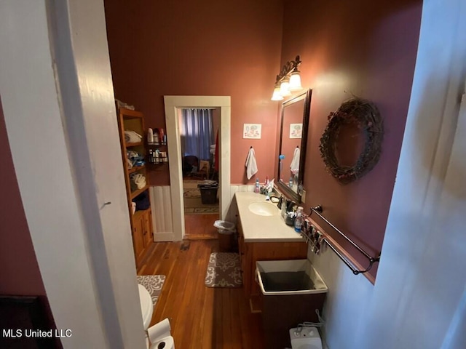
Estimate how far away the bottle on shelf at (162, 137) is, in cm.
243.9
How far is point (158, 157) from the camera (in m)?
2.488
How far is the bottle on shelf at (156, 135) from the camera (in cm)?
243.8
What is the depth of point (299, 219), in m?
1.511
